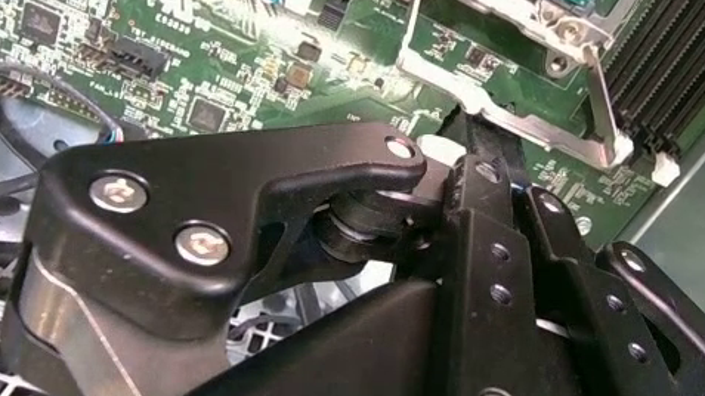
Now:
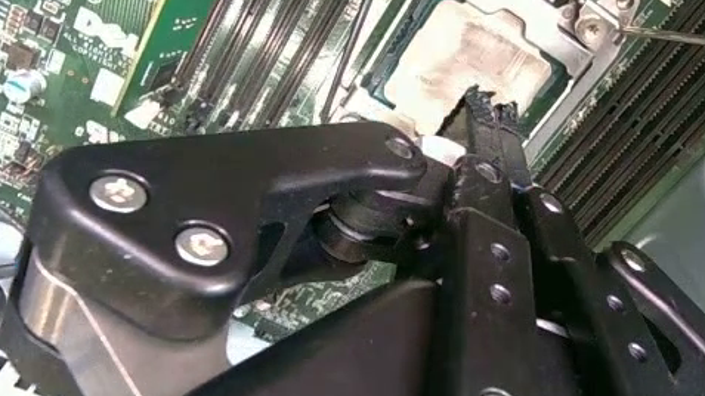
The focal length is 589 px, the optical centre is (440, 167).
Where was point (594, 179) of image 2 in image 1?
out of view
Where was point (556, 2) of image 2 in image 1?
out of view
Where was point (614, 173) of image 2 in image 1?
out of view
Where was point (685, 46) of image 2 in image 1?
out of view
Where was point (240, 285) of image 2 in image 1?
on the gripper
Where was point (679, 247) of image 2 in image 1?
out of view
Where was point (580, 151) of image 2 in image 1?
out of view
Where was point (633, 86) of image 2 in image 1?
out of view
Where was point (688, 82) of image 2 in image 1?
out of view
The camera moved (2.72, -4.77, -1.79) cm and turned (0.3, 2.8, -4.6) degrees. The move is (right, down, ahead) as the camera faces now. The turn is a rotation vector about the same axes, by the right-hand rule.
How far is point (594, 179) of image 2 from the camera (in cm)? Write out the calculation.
In image 1: out of view, so can't triangulate
Depth ≈ 21.3 cm
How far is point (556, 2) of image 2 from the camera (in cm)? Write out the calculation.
In image 1: out of view, so can't triangulate
Depth ≈ 17.9 cm
